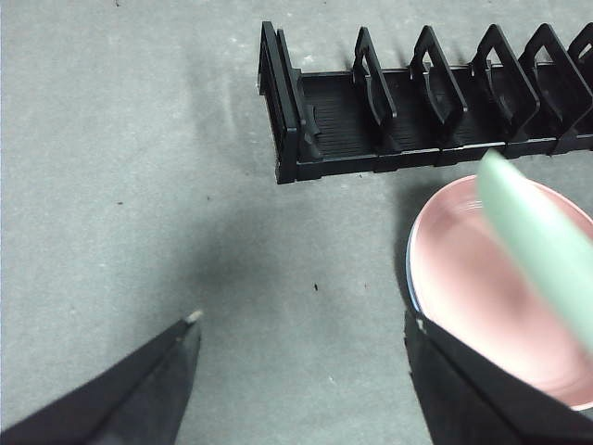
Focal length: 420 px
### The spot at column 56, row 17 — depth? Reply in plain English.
Approximately 44 cm.

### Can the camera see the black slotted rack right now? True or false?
true

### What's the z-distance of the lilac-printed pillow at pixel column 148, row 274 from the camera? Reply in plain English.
No lilac-printed pillow in view, so I can't say.

